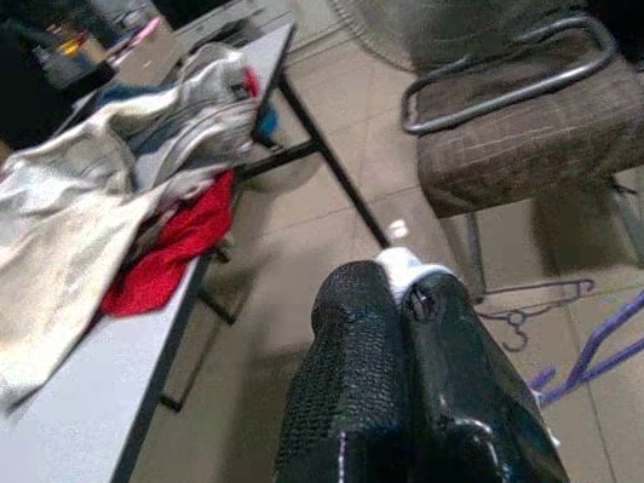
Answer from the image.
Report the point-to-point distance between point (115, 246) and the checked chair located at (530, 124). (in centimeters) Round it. 69 cm
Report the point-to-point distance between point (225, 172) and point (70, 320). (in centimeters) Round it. 22 cm
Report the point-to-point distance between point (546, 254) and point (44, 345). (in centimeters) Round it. 103 cm
